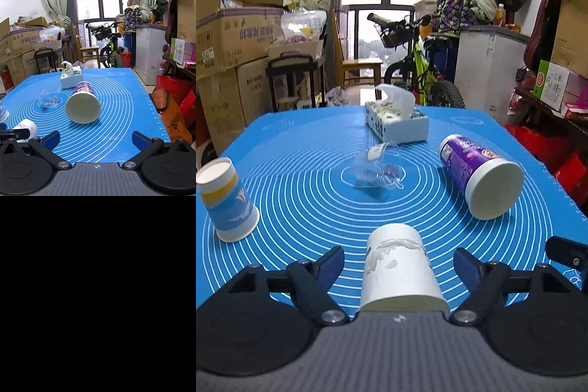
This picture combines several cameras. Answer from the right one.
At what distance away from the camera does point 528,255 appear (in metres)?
0.219

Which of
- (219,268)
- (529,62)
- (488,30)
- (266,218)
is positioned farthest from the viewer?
(488,30)

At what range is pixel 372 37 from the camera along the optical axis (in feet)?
7.873

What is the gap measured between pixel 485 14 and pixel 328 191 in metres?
1.823

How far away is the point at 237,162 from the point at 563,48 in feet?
4.265

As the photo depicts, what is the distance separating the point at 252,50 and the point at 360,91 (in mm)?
1761

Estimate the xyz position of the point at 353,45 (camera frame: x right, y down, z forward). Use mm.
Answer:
(-526, -1974, 2448)

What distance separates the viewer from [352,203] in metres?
0.282

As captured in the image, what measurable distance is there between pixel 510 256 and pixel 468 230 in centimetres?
5.9

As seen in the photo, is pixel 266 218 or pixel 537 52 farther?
pixel 537 52

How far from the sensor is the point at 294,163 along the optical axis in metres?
0.351

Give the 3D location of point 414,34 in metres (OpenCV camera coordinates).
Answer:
(0.137, -1.027, 1.155)

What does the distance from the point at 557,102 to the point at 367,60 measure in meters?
1.522

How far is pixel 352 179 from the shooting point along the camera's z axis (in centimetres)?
32.2

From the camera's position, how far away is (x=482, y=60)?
46.92 inches

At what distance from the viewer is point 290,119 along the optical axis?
0.513 metres

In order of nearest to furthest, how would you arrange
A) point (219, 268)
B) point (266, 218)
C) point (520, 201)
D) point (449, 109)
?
point (219, 268), point (266, 218), point (520, 201), point (449, 109)

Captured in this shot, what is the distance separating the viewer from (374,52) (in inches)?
100.06

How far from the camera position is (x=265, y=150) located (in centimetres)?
38.9

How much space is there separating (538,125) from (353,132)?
1106 millimetres

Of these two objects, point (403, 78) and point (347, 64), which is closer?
point (403, 78)

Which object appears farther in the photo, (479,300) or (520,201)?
(520,201)

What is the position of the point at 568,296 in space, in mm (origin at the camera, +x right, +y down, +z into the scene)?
(60, 35, 54)
